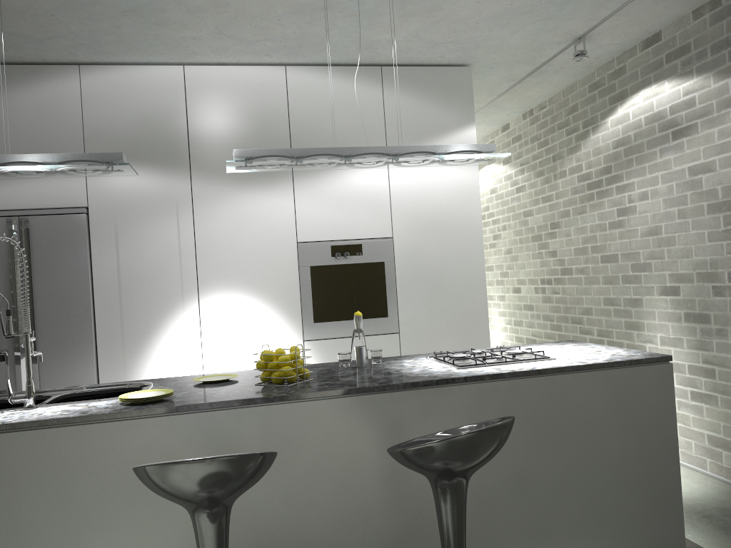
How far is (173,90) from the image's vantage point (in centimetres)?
434

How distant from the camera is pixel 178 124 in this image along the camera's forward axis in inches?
171

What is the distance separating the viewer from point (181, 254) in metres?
4.32

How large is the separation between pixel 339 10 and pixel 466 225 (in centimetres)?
182

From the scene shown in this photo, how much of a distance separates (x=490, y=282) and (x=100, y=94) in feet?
15.6

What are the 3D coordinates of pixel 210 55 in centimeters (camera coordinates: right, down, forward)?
(-104, -147, 426)

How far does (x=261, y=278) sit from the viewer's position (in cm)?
443

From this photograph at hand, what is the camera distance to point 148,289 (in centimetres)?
427

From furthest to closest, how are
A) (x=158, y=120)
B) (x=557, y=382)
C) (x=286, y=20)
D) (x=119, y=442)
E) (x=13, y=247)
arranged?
(x=158, y=120) > (x=13, y=247) > (x=286, y=20) > (x=557, y=382) > (x=119, y=442)

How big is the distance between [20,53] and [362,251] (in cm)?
255

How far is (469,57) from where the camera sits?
4.64 metres

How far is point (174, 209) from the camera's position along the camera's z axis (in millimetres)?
4321

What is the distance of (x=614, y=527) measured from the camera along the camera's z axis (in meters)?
2.84

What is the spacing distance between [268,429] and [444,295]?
7.90 ft

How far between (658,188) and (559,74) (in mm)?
1356

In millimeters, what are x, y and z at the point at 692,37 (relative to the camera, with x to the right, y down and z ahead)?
(2085, -1511, 4042)

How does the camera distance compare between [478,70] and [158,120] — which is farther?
[478,70]

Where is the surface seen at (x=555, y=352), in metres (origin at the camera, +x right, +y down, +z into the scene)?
(0.99, 0.41, 3.31)

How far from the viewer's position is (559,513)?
9.16 ft

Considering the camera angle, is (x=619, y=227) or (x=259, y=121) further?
(x=619, y=227)

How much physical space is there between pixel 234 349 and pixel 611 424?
99.7 inches

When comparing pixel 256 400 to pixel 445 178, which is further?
pixel 445 178

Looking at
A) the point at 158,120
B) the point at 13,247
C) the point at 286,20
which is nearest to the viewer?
the point at 286,20
